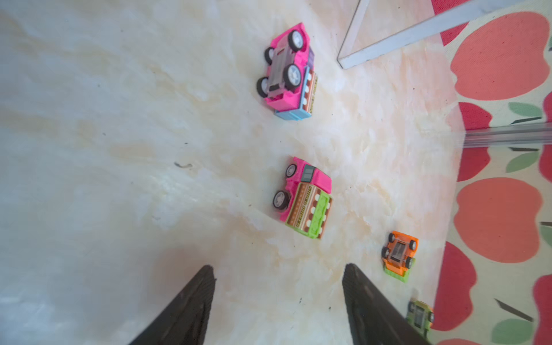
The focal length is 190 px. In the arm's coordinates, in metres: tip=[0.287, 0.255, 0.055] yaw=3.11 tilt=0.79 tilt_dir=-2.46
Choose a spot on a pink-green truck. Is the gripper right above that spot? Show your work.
Pink-green truck: pixel (308, 199)
Where the gripper would land: (237, 246)
Offset right in the image ≈ 0.035 m
Offset up in the image ≈ 0.031 m
Image right, in the arm's axes = (cos(yaw), sin(yaw)) = (cos(3.11), sin(3.11)) = (-1.000, 0.032)
Image up, in the arm's axes = (-sin(yaw), cos(yaw)) = (-0.032, -1.000)
Move = offset right × image right + offset up × image up = 0.035 × (-1.000, 0.032) + 0.031 × (-0.032, -1.000) = (-0.036, -0.030) m
Target = tip + move = (0.287, 0.255) + (-0.036, -0.030) = (0.251, 0.225) m
Length of the move = √((-0.036)² + (-0.030)²) = 0.047 m
Lined up (within 0.02 m)? 0.047 ≥ 0.02, so no
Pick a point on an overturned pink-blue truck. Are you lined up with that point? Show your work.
Overturned pink-blue truck: pixel (287, 75)
Where the gripper would land: (237, 246)
Offset right in the image ≈ 0.016 m
Offset up in the image ≈ 0.104 m
Image right, in the arm's axes = (cos(yaw), sin(yaw)) = (cos(3.11), sin(3.11)) = (-1.000, 0.032)
Image up, in the arm's axes = (-sin(yaw), cos(yaw)) = (-0.032, -1.000)
Move = offset right × image right + offset up × image up = 0.016 × (-1.000, 0.032) + 0.104 × (-0.032, -1.000) = (-0.019, -0.103) m
Target = tip + move = (0.287, 0.255) + (-0.019, -0.103) = (0.268, 0.152) m
Length of the move = √((-0.019)² + (-0.103)²) = 0.105 m
Lined up (within 0.02 m)? 0.105 ≥ 0.02, so no
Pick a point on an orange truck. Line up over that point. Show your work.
Orange truck: pixel (399, 255)
Where the gripper would land: (237, 246)
Offset right in the image ≈ 0.214 m
Offset up in the image ≈ -0.050 m
Image right, in the arm's axes = (cos(yaw), sin(yaw)) = (cos(3.11), sin(3.11)) = (-1.000, 0.032)
Image up, in the arm's axes = (-sin(yaw), cos(yaw)) = (-0.032, -1.000)
Move = offset right × image right + offset up × image up = 0.214 × (-1.000, 0.032) + (-0.050) × (-0.032, -1.000) = (-0.212, 0.057) m
Target = tip + move = (0.287, 0.255) + (-0.212, 0.057) = (0.075, 0.312) m
Length of the move = √((-0.212)² + 0.057²) = 0.220 m
Lined up to begin with (within 0.02 m)? 0.220 ≥ 0.02, so no
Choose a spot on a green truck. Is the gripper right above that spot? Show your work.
Green truck: pixel (420, 317)
Where the gripper would land: (237, 246)
Offset right in the image ≈ 0.303 m
Offset up in the image ≈ -0.162 m
Image right, in the arm's axes = (cos(yaw), sin(yaw)) = (cos(3.11), sin(3.11)) = (-1.000, 0.032)
Image up, in the arm's axes = (-sin(yaw), cos(yaw)) = (-0.032, -1.000)
Move = offset right × image right + offset up × image up = 0.303 × (-1.000, 0.032) + (-0.162) × (-0.032, -1.000) = (-0.298, 0.172) m
Target = tip + move = (0.287, 0.255) + (-0.298, 0.172) = (-0.011, 0.427) m
Length of the move = √((-0.298)² + 0.172²) = 0.344 m
Lined up (within 0.02 m)? 0.344 ≥ 0.02, so no
